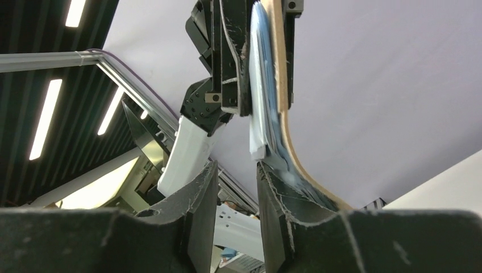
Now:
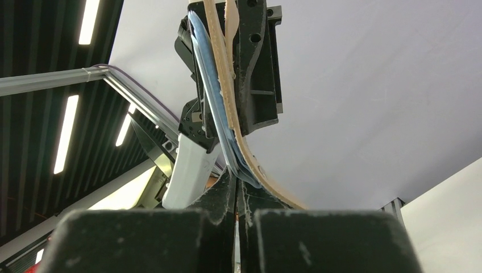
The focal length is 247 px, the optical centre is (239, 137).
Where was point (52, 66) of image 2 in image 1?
[35, 47]
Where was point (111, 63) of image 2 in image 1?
[105, 48]
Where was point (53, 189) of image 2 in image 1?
[27, 175]
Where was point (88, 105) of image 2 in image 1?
[72, 90]
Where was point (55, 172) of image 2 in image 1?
[31, 158]
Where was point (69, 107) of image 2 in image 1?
[51, 91]
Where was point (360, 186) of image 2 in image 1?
[345, 185]
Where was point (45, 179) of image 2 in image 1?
[19, 165]
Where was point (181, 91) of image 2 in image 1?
[177, 82]
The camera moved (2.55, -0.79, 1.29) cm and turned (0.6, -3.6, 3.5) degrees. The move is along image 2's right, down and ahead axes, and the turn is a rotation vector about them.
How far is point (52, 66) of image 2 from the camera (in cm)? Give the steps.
In image 1: (35, 47)
Lens distortion: small
Corrected for the turn = (35, 47) rotated by (-0.6, 3.6, -3.5) degrees = (56, 66)
Parallax in x = 56 − 52 = 4 px, too small to triangulate
Depth by eye ≈ 199.9 cm
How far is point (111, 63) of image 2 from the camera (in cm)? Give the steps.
In image 1: (105, 48)
Lens distortion: small
Corrected for the turn = (105, 48) rotated by (-0.6, 3.6, -3.5) degrees = (120, 61)
Parallax in x = 120 − 111 = 9 px, too small to triangulate
Depth by eye ≈ 83.6 cm
